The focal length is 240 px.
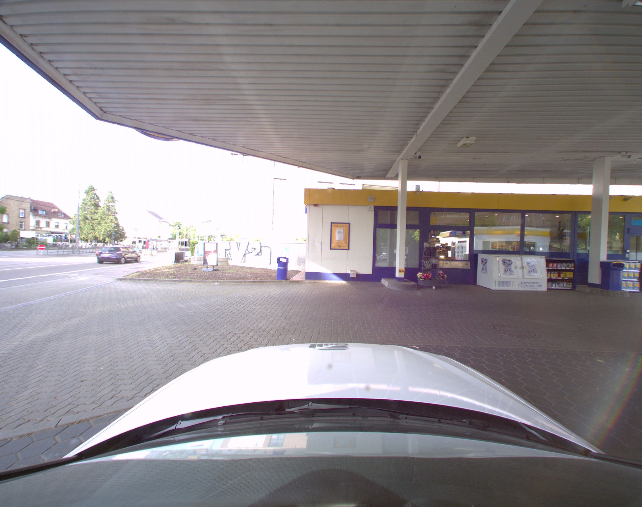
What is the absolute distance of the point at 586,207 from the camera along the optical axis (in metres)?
8.95

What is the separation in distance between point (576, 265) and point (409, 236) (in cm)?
634

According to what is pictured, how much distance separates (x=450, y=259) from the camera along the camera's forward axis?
367 inches

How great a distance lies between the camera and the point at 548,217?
411 inches

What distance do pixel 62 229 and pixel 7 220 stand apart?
40.2ft

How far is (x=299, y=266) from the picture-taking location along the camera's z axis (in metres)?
14.3

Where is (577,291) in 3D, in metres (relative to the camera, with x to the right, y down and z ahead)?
(8.67, 1.34, 8.28)

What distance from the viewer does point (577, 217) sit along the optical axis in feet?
29.8

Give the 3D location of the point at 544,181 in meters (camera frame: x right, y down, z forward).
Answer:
(9.61, -3.08, 10.55)

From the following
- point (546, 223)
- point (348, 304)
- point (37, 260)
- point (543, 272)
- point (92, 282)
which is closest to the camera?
point (348, 304)

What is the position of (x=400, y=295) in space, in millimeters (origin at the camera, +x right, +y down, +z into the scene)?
(2201, 1269, 7031)

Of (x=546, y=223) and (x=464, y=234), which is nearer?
(x=464, y=234)

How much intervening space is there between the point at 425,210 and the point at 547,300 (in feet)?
15.0

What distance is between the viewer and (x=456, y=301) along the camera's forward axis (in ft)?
21.8

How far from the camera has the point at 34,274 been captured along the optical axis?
13112 millimetres

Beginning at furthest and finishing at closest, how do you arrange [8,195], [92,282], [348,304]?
1. [8,195]
2. [92,282]
3. [348,304]

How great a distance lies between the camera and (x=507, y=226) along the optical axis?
13.9m

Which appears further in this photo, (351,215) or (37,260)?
(37,260)

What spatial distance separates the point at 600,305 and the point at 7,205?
322ft

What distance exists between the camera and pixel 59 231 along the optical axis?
225 ft

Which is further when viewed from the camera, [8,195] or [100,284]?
[8,195]

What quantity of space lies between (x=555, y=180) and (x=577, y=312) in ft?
25.0

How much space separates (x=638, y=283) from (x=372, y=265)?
30.7 feet
